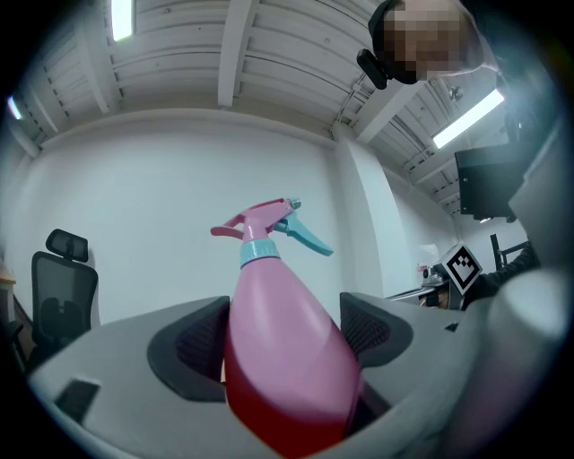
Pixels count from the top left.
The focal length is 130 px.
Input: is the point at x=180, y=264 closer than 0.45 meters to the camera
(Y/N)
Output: N
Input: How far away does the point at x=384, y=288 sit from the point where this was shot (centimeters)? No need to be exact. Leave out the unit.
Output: 105
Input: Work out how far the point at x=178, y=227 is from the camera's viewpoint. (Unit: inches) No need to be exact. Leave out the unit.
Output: 37
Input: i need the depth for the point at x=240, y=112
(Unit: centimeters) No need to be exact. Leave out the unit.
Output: 145
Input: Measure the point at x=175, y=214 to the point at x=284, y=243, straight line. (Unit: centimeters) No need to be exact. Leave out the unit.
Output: 101
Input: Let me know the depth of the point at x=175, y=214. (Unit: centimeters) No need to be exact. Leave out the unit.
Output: 96
